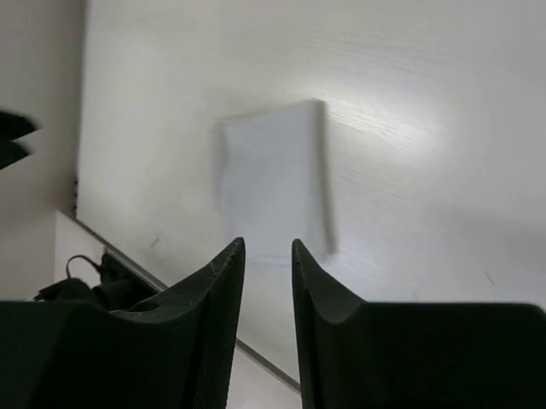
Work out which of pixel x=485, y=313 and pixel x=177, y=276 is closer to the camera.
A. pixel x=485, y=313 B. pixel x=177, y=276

A

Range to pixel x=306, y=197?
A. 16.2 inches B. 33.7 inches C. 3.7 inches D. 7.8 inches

A

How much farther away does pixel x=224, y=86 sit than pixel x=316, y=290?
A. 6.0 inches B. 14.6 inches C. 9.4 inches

B

